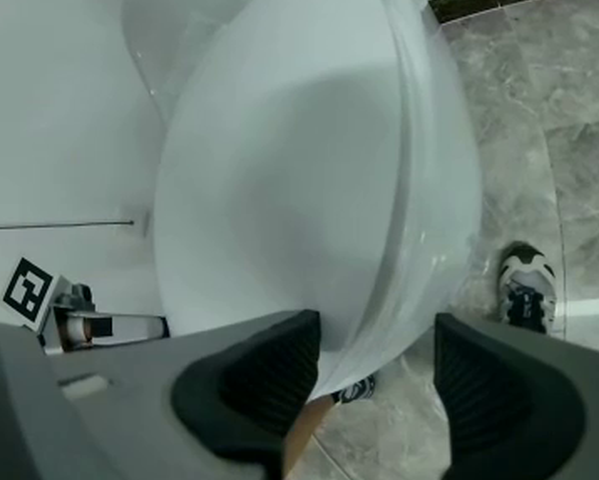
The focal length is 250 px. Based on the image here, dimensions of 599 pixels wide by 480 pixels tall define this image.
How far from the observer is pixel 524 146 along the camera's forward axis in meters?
0.346

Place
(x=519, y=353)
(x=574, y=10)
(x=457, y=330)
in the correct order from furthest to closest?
(x=574, y=10), (x=457, y=330), (x=519, y=353)

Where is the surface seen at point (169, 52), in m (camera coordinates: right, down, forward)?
(-0.229, -0.281, 0.341)

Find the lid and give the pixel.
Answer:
(265, 179)

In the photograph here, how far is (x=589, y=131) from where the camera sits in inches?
9.60

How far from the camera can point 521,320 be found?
12.64 inches

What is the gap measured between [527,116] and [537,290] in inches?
14.05

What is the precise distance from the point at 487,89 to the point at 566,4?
0.348 metres

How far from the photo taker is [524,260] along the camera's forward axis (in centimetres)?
33.0

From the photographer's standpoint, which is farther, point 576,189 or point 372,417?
point 372,417

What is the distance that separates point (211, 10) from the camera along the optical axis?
28.8 cm

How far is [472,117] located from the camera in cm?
42.3

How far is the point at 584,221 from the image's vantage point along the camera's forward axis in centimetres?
27.0

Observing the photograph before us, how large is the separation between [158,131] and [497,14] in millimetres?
1064

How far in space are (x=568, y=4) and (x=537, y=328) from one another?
76.8 centimetres

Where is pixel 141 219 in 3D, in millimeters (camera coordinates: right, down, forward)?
(-484, -45, 764)

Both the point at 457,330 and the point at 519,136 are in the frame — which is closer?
the point at 457,330

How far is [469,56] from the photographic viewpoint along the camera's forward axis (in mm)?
417
